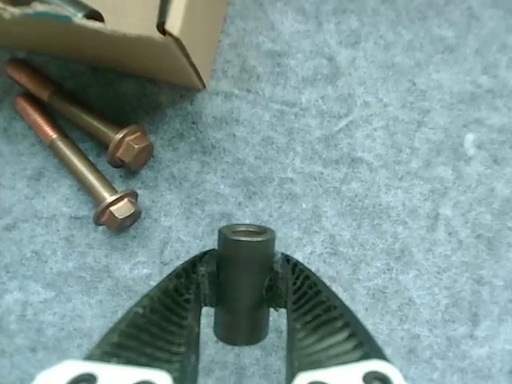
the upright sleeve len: 0.038 meters
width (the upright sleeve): 0.015 meters
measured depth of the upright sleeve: 0.110 meters
